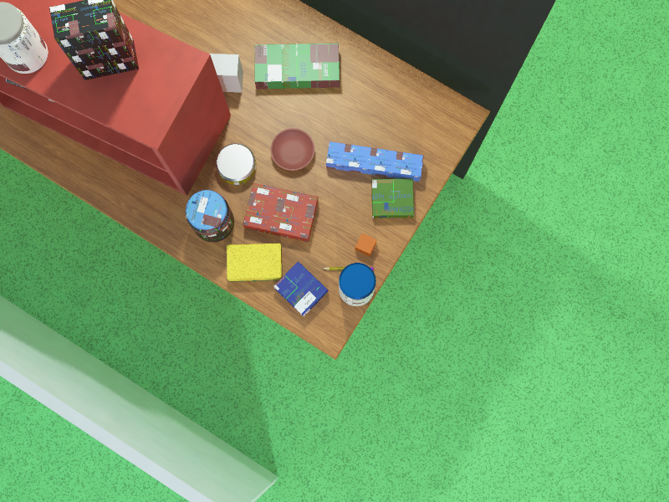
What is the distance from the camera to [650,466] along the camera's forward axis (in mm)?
2447

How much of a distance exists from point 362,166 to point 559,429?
3.583ft

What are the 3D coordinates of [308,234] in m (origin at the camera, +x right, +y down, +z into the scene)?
(-0.053, -0.034, 1.823)

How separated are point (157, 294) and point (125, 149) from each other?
0.894 meters

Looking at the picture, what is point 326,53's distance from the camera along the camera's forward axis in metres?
1.893

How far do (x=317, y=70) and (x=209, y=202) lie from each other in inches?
15.25

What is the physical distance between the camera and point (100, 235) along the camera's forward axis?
2580 mm

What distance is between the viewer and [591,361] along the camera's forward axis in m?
2.505

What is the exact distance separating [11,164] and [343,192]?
4.104 ft

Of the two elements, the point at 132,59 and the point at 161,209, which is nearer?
the point at 132,59

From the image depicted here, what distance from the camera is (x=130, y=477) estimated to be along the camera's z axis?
2444 millimetres

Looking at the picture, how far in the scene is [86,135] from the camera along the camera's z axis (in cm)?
188.6

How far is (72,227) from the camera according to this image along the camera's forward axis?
2586mm

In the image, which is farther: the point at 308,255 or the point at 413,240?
the point at 413,240

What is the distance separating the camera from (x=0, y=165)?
2.623m

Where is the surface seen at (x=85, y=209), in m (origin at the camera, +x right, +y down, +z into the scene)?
(-0.742, -0.123, 2.596)
